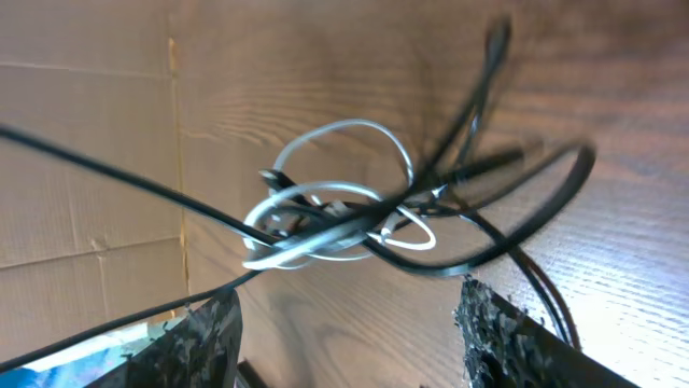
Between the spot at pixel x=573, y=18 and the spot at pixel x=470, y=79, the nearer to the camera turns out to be the spot at pixel x=573, y=18.
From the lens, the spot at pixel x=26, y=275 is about 70.1 centimetres away.
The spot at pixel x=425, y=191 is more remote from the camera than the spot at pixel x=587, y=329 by 7.6 centimetres.
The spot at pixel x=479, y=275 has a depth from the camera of 23.5 centimetres.
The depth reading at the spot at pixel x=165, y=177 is 82.4 centimetres.
